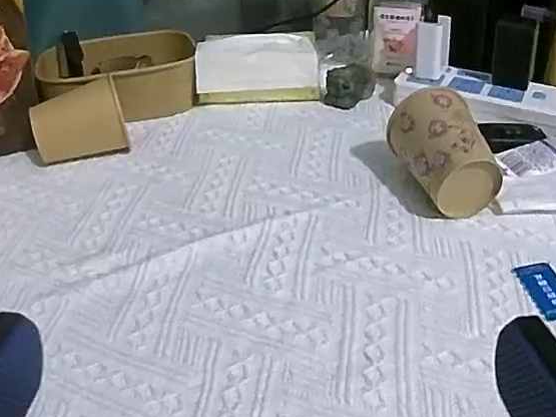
For the brown paper cup at (436, 138), the width is 0.06 m.
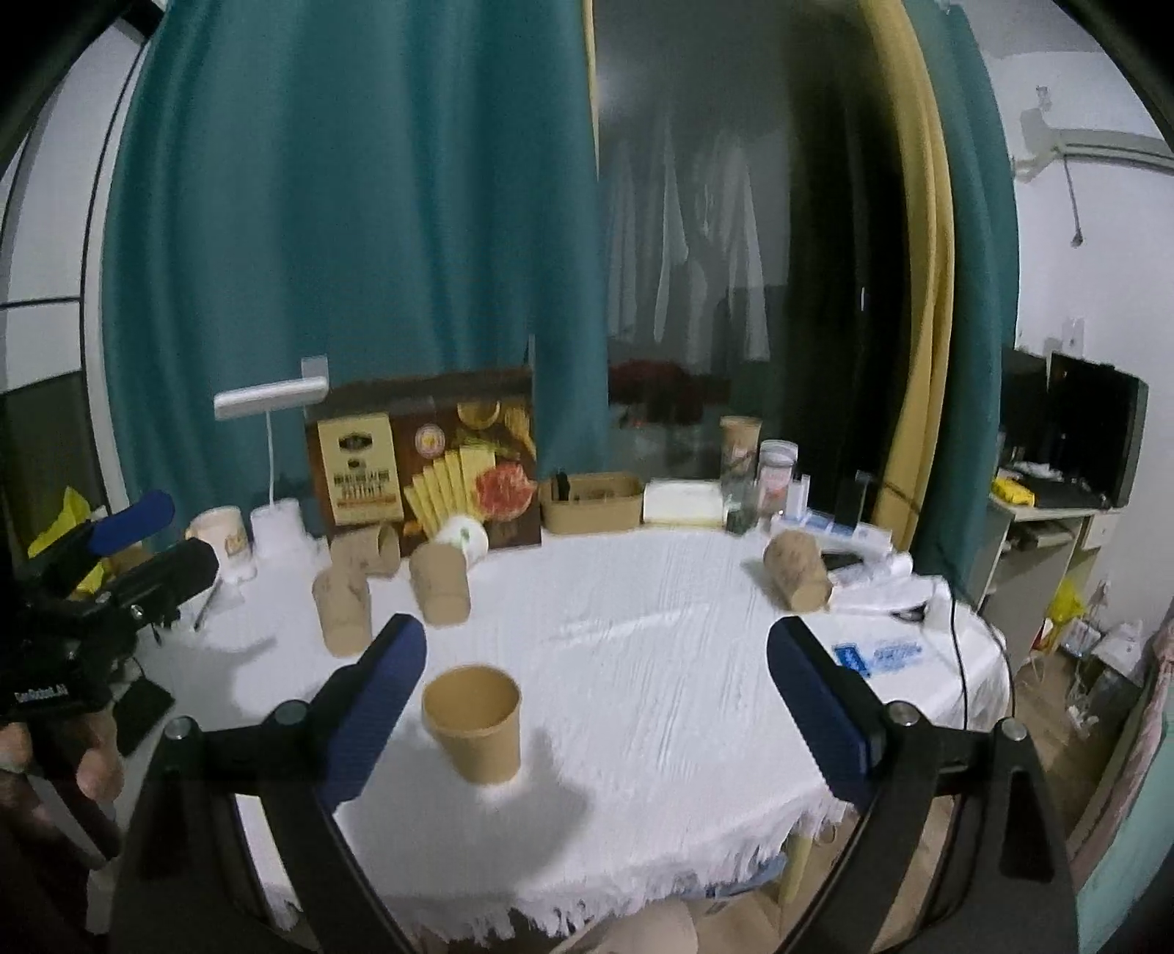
For the cardboard tray at (605, 501), the width is 0.15 m.
